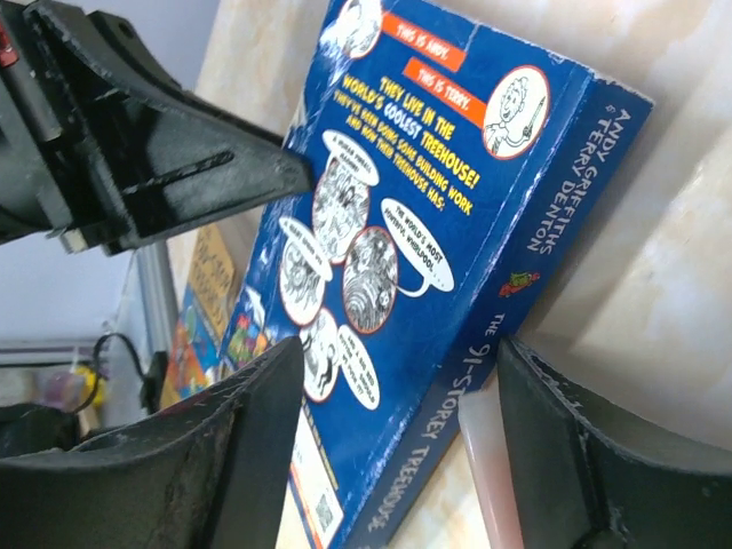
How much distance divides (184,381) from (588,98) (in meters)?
0.363

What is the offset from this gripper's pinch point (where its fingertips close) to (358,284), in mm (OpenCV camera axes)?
(-13, -18, 37)

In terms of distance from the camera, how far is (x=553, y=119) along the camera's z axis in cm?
11.6

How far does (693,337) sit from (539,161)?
5.6cm

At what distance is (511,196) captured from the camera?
126mm

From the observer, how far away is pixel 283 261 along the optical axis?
0.782 feet

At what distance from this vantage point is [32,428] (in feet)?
1.366

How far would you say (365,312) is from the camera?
181 mm

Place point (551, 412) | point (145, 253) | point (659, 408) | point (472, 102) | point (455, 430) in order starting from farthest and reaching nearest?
point (145, 253) > point (455, 430) > point (472, 102) > point (659, 408) > point (551, 412)

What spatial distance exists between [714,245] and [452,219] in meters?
0.067

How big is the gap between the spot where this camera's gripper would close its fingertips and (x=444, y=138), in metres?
0.064

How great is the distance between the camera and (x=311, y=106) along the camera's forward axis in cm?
21.8

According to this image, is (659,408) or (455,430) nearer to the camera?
(659,408)

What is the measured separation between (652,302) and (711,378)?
0.022m

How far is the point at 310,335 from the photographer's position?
21.5cm

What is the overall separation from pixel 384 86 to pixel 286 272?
0.324ft

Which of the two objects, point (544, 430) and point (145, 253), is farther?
point (145, 253)

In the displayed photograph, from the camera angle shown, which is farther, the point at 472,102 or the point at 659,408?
the point at 472,102

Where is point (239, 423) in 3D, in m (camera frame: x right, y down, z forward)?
(-0.022, 0.026, 0.089)

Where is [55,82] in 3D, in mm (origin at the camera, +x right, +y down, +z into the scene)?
(-125, -77, 211)

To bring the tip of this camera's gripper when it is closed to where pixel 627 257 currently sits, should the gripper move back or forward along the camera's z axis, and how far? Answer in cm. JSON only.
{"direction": "back", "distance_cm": 2.6}

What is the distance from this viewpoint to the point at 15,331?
728 mm

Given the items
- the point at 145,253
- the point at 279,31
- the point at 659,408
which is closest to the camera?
the point at 659,408

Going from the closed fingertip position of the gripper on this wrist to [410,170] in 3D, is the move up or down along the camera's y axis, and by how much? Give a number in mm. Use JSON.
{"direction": "up", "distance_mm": 55}

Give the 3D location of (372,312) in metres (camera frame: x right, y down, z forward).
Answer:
(0.003, 0.014, 0.177)

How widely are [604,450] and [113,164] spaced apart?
0.725 ft

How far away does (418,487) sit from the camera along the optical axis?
0.584ft
